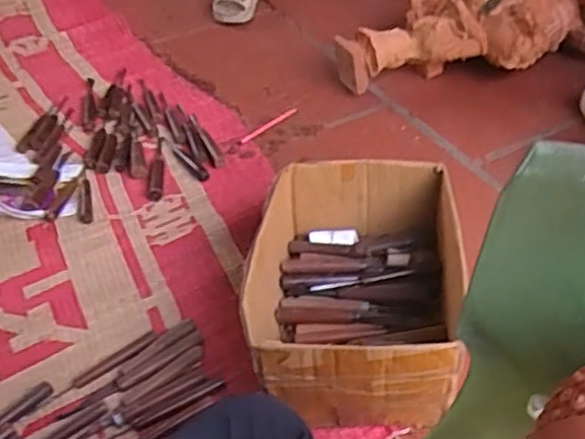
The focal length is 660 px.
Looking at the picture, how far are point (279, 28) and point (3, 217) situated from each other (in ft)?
2.44

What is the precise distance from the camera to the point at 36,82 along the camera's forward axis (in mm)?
1395

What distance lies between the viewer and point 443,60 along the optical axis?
4.178ft

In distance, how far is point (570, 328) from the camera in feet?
1.25

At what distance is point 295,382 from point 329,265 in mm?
218

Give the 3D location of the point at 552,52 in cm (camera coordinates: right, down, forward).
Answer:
(50.8, -32.2, 128.1)

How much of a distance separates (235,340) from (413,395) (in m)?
0.27

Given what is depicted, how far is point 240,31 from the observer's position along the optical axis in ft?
5.02

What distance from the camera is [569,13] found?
123.8 centimetres

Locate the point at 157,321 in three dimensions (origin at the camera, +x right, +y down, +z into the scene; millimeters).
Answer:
(-183, 142, 918)

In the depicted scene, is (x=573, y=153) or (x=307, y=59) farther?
(x=307, y=59)

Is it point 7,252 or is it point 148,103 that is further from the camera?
point 148,103

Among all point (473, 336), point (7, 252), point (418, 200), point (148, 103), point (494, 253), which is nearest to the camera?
point (494, 253)

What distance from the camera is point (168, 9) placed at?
5.273 ft

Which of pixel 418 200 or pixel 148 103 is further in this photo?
pixel 148 103

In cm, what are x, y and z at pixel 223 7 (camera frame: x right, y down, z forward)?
(-14.4, -45.9, 153.8)

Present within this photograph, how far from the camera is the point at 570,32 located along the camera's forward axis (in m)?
1.27

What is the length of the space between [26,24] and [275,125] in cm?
66.4

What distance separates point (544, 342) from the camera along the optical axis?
39.6 cm

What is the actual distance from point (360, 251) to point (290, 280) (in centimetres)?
11.0

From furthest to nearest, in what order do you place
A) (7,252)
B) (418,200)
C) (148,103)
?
(148,103) > (7,252) > (418,200)

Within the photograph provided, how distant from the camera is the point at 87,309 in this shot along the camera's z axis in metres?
0.95

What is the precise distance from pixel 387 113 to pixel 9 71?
0.76 metres
